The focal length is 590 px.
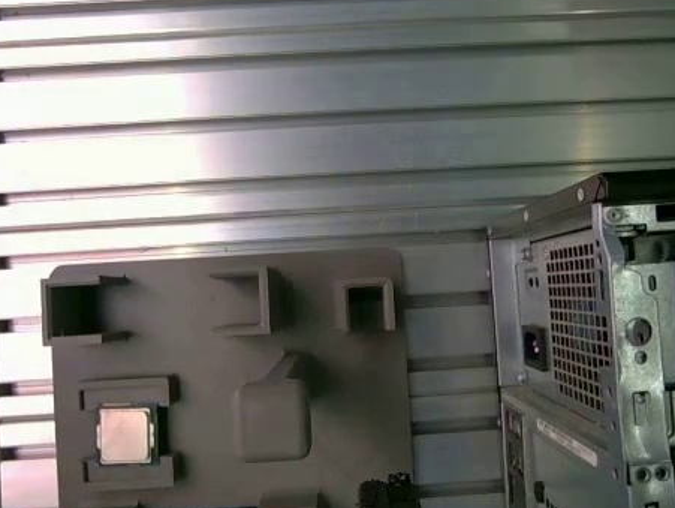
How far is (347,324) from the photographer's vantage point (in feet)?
1.088

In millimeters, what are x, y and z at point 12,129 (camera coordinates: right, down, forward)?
(-208, -80, 386)

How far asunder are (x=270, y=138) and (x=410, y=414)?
197 mm

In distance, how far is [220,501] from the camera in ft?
1.187

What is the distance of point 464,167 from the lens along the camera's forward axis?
1.253 ft

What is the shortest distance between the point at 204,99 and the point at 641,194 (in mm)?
274

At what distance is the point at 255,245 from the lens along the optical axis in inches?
14.97

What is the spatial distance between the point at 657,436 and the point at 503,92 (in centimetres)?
25.0

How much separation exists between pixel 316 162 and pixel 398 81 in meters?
0.075

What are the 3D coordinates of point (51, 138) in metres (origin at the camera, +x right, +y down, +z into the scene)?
(-0.184, -0.074, 0.386)

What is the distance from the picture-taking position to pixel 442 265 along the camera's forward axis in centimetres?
37.8

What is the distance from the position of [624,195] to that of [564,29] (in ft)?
0.739

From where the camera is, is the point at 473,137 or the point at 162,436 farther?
the point at 473,137

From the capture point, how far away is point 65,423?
365 mm

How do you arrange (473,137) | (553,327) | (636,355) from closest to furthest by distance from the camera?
(636,355)
(553,327)
(473,137)

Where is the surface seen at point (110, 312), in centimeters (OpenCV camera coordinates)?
(-14.2, 3.7, 37.1)

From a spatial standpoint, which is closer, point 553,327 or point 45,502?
point 553,327

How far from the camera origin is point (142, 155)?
0.384m

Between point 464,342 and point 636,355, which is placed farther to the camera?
point 464,342

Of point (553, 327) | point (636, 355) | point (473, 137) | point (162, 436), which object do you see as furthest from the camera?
point (473, 137)

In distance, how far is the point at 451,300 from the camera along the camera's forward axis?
1.234 ft

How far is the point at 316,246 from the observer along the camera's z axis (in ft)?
1.245

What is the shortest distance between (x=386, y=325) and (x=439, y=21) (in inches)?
8.01
